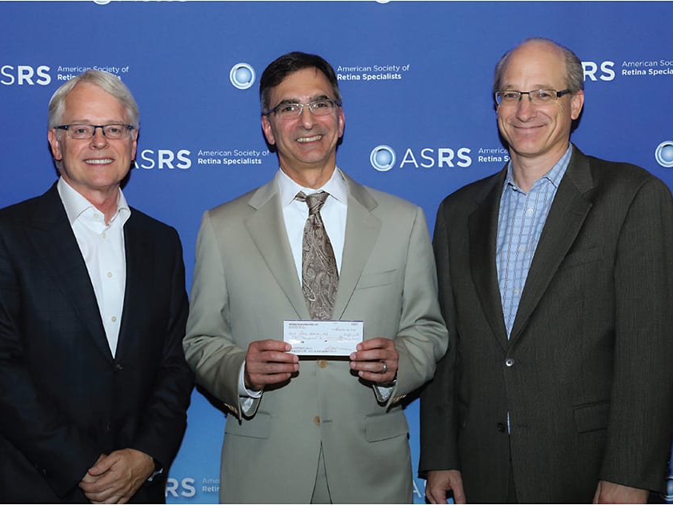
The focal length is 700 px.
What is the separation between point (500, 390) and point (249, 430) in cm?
108

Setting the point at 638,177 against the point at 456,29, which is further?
the point at 456,29

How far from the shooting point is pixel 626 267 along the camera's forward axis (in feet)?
9.17

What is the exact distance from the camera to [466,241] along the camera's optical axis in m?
3.14

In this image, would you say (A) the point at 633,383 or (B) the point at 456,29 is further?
(B) the point at 456,29

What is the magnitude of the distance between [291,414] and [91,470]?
2.80 ft

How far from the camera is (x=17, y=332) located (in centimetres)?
290

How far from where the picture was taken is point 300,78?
3142mm

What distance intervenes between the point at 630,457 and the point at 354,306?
124 centimetres

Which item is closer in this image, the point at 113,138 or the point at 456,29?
the point at 113,138

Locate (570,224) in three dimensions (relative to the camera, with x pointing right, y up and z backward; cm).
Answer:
(96, 12, -287)

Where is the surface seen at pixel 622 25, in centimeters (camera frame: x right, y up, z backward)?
(157, 125, -384)

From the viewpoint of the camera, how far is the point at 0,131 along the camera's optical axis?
384 cm

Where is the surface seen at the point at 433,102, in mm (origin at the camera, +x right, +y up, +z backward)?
(534, 830, -3850)

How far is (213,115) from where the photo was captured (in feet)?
12.7

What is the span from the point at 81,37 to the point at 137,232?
52.9 inches

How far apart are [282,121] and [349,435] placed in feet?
4.61

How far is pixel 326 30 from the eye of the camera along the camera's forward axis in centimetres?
383

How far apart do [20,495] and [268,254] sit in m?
1.45

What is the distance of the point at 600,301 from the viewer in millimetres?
2838

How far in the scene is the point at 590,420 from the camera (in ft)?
9.36
